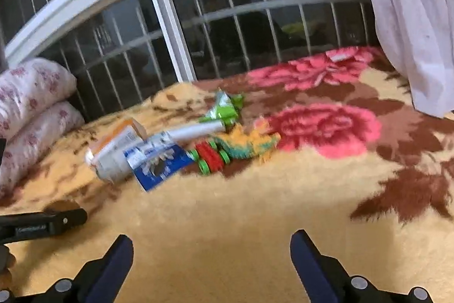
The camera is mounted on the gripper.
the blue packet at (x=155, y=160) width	7 centimetres
